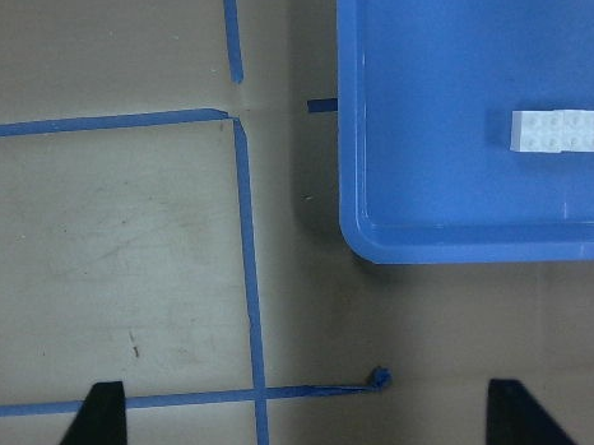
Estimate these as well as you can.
<question>What forward distance along the gripper's pointing direction separates the fingertips from the tray near (x=479, y=13)? In centimetres, please.</question>
<answer>32.4 centimeters.</answer>
<question>In the end effector's frame, what is the left/right and up/down move toward the tray near (x=479, y=13)? In centimetres, please.</question>
<answer>Right 15.5 centimeters, up 14.9 centimeters.</answer>
